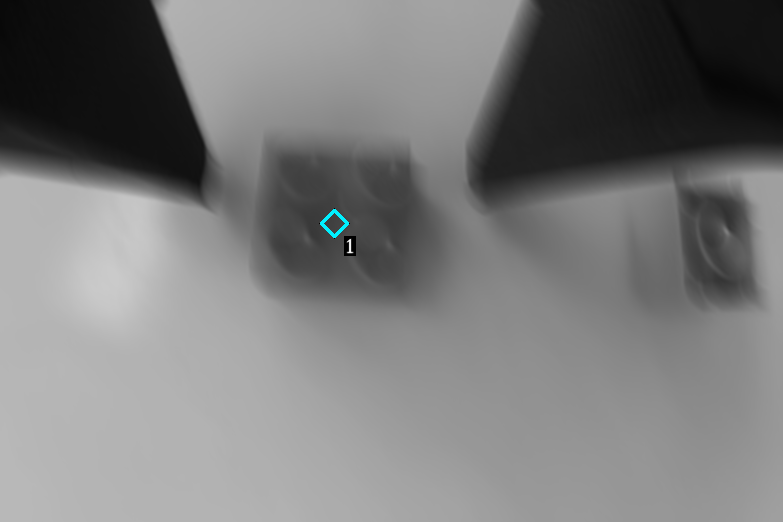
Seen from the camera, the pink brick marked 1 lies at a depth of 10 cm.
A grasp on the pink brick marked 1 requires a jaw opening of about 3 cm.
